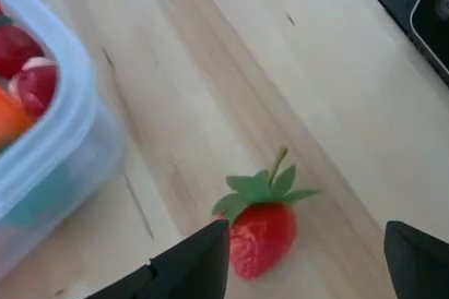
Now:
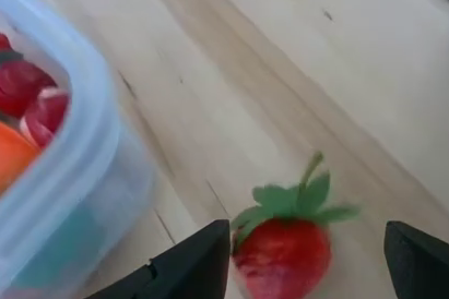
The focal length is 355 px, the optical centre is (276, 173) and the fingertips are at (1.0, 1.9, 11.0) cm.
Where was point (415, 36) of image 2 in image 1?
[361, 51]
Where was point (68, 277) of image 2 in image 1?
[45, 220]
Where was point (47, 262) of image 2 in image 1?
[29, 207]
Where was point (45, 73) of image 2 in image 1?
[34, 42]
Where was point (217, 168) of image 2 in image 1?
[181, 144]
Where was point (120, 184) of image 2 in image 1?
[94, 148]
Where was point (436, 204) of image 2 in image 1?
[352, 191]
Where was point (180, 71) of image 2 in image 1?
[157, 54]
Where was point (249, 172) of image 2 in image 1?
[208, 151]
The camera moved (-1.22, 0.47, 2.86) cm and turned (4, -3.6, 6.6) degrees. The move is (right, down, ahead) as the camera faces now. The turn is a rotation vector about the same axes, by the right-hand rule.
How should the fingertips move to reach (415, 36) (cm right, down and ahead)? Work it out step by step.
In image 1: (361, 51)
Lens distortion: small
Corrected for the turn = (361, 51) rotated by (-4, 3.6, -6.6) degrees = (370, 66)
Disparity in x = 370 - 415 = -45 px
Pixels from centre = 370 - 276 = 94 px
Depth = (focal length * move right - pixels from centre * move ahead) / disparity = (355 * (-1.22) - 94 * 2.86) / (-45) = (-433.1 - 268.84) / (-45) = -701.94 / (-45) = 15.6 cm
Right of the camera = (x - centre x) * depth / focal length = (415 - 276) * 15.6 / 355 = 6.1 cm
Down from the camera = (y - centre y) * depth / focal length = (36 - 173) * 15.6 / 355 = -6.0 cm
Offset = (right, down, depth) - fingertips = (6.1, -6.0, 15.6) - (1.0, 1.9, 11.0) = (5.1, -7.9, 4.6) cm
Between the fingers? no
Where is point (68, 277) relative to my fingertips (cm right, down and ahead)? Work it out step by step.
In image 1: (45, 220)
Lens distortion: small, but there's too little parallax to triangulate reliably
Depth ≈ 12.8 cm
Right of the camera = (x - centre x) * depth / focal length = (68 - 276) * 12.8 / 355 = -7.5 cm
Down from the camera = (y - centre y) * depth / focal length = (277 - 173) * 12.8 / 355 = 3.7 cm
Offset = (right, down, depth) - fingertips = (-7.5, 3.7, 12.8) - (1.0, 1.9, 11.0) = (-8.5, 1.8, 1.8) cm
Between the fingers? no
